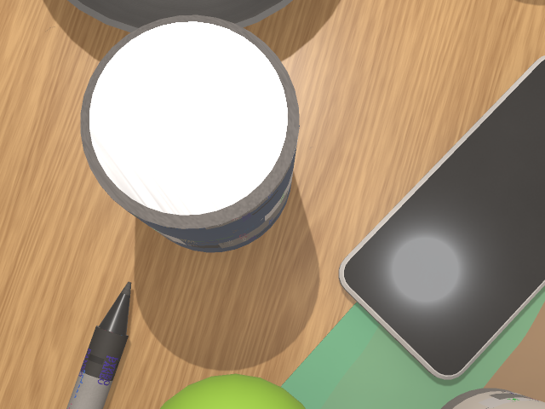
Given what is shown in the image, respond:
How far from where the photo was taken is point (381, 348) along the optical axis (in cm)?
34.7

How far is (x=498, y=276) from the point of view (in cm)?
34.3

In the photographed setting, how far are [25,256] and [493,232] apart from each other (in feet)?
0.714

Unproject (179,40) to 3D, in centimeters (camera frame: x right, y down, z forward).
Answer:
(-3.1, -5.5, 25.5)

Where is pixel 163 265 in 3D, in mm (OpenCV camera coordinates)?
(-51, 29, 354)

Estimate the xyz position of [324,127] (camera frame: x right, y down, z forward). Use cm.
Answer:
(2.5, -3.7, 36.3)

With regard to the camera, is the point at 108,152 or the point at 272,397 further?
the point at 272,397

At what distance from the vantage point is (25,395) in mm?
346

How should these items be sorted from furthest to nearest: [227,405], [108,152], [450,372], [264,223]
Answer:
1. [450,372]
2. [264,223]
3. [227,405]
4. [108,152]

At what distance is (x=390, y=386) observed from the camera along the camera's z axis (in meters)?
0.345

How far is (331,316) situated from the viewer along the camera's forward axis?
0.351 metres

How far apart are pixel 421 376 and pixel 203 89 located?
0.175m

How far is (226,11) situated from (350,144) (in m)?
0.086

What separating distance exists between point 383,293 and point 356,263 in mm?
18

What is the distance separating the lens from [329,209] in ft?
1.173

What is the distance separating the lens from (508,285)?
13.49 inches

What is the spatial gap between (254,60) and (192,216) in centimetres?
5.6

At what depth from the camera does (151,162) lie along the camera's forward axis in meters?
0.249

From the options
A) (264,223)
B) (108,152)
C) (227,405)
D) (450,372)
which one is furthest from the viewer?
(450,372)

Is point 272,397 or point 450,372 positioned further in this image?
point 450,372

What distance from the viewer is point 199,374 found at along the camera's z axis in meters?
0.347

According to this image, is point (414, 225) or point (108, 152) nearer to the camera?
point (108, 152)

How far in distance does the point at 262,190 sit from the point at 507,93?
0.536 ft
